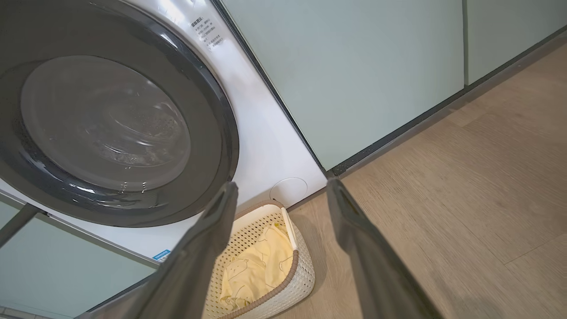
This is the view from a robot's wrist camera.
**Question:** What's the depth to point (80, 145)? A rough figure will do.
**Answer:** 437 mm

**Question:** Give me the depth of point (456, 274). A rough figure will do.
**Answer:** 389 mm

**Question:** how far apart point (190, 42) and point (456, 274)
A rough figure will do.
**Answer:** 626 mm

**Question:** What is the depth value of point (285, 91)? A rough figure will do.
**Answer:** 440 mm

